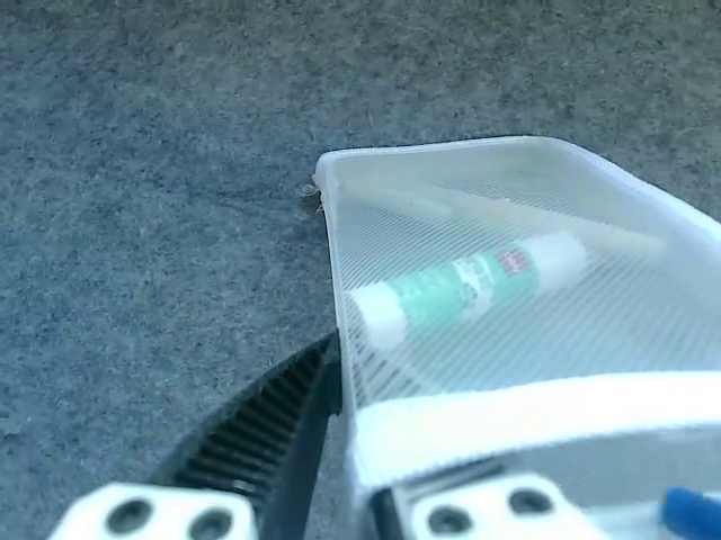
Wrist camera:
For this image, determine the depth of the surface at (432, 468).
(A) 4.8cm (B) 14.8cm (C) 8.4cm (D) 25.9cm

(C)

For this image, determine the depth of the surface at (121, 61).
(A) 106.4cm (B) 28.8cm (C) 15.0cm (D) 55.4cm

(B)

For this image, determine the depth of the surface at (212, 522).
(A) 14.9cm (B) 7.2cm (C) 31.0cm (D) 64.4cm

(B)

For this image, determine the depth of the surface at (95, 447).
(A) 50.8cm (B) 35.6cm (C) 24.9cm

(C)

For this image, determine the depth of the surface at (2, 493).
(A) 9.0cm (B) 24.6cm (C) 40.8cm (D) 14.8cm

(B)

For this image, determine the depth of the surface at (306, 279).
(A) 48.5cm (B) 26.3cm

(B)

